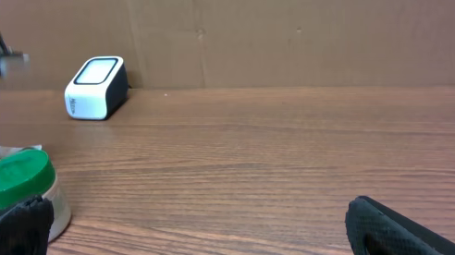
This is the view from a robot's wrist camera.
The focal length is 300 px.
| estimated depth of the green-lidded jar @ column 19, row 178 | 29.1 cm. |
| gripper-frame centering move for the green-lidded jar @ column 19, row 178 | Left: 18.2 cm, down: 11.9 cm. |
